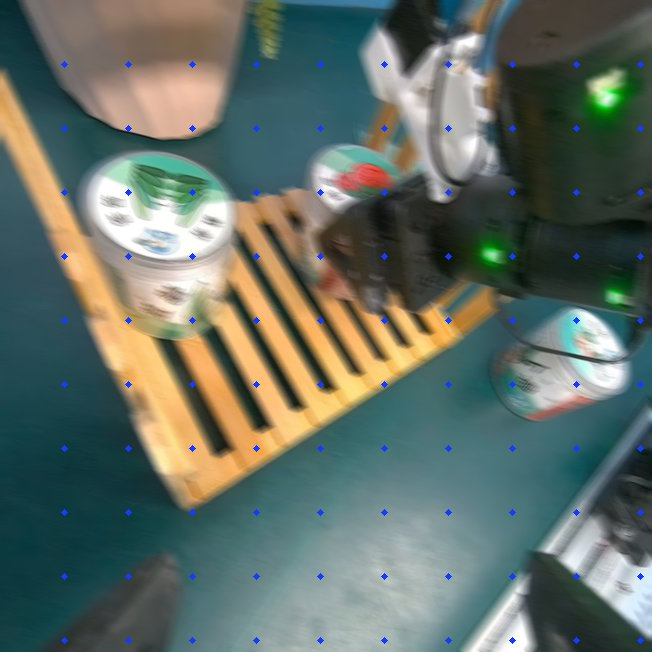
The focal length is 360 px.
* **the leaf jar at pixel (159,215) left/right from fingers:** Left by 4.3 inches
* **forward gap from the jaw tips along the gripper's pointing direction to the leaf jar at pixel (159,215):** 6.3 inches
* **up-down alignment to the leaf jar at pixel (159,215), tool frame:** Up by 2.4 inches
